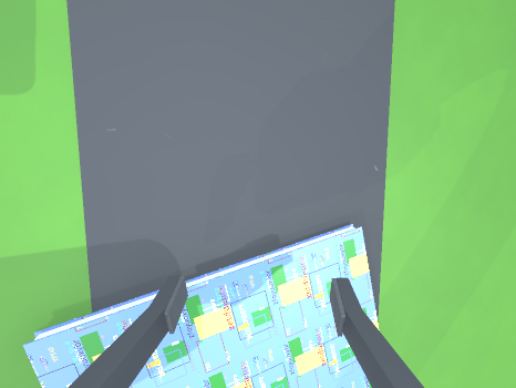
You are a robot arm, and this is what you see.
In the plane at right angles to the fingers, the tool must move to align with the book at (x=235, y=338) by 16 mm left and 53 mm down.
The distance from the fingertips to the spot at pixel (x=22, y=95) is 153 mm.
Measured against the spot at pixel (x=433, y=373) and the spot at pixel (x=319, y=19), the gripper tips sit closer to the spot at pixel (x=319, y=19).
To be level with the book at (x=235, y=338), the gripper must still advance 7 mm.
